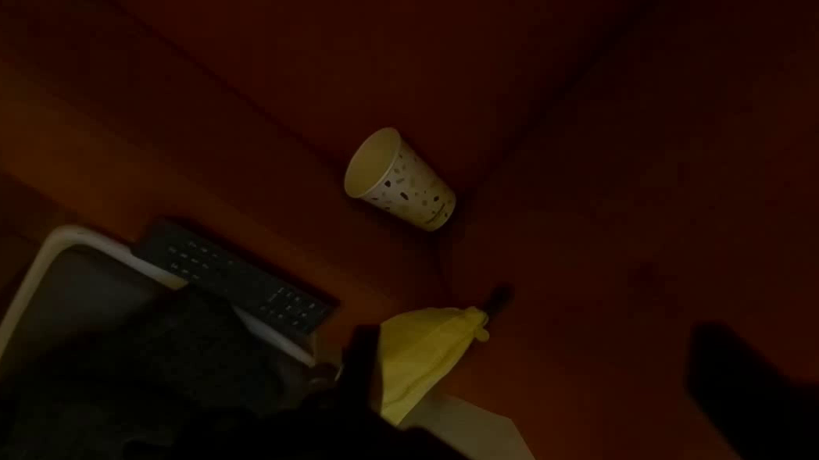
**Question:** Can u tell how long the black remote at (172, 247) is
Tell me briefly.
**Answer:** Best guess, 166 millimeters.

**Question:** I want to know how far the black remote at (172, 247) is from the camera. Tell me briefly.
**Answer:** 445 millimeters.

